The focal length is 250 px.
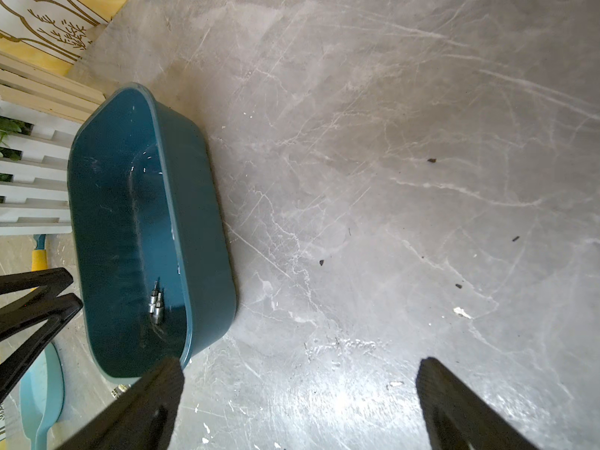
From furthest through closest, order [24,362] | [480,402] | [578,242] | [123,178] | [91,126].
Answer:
[123,178] → [91,126] → [24,362] → [578,242] → [480,402]

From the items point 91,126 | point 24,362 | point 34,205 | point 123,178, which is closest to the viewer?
point 24,362

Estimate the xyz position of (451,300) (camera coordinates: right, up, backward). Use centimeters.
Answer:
(10.0, -4.7, -17.0)

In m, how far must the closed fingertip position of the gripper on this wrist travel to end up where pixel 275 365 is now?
0.154

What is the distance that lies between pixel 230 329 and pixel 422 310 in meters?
0.179

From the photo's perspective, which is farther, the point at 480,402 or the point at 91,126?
the point at 91,126

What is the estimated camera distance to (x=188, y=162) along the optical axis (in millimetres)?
229

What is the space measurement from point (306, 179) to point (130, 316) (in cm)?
25.3

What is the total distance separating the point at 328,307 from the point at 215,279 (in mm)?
99

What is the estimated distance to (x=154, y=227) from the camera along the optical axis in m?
0.305

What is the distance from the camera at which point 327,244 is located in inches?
8.22

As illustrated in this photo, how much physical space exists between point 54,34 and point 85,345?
46.6 centimetres

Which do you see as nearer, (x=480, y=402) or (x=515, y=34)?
(x=480, y=402)

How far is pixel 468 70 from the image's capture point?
16.6 centimetres

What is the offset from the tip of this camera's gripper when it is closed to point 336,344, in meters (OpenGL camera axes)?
(0.031, -0.039, -0.111)

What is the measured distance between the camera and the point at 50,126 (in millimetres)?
284

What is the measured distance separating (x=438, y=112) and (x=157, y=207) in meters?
0.301

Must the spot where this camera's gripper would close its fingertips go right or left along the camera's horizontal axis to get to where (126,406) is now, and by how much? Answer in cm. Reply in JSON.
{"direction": "left", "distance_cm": 4.7}

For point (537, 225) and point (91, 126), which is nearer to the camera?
point (537, 225)

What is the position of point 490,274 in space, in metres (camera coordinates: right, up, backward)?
(0.119, -0.029, -0.161)

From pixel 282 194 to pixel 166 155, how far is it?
10.0cm

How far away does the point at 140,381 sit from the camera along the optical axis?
0.254 feet

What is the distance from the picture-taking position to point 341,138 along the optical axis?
204 mm

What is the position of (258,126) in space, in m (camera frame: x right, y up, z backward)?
(-0.039, 0.087, -0.241)

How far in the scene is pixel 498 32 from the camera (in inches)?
6.28

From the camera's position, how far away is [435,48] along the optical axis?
0.574 ft

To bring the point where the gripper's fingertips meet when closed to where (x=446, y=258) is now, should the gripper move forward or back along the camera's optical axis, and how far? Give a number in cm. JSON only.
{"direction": "forward", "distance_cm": 7.6}
